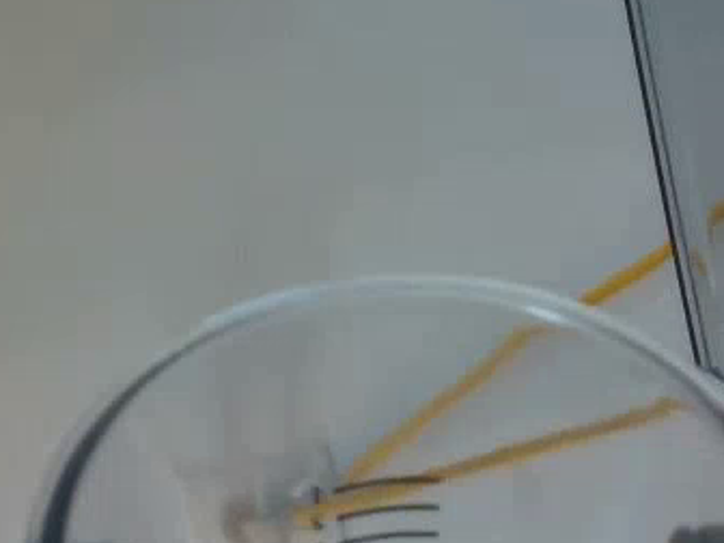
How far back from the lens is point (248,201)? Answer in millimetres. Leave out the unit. 910
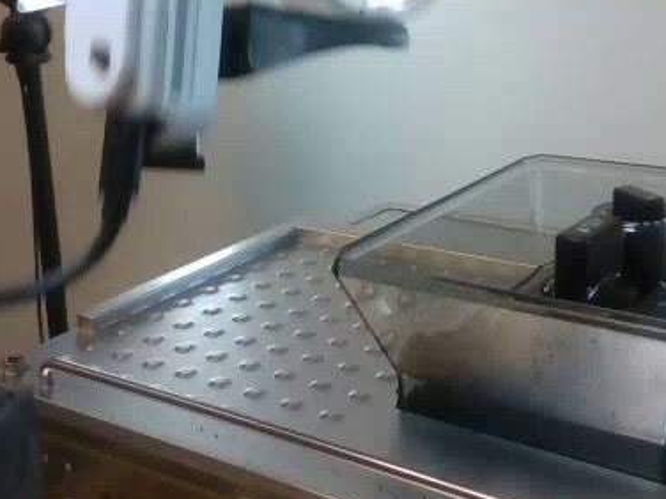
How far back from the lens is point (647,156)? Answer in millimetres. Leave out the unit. 1197
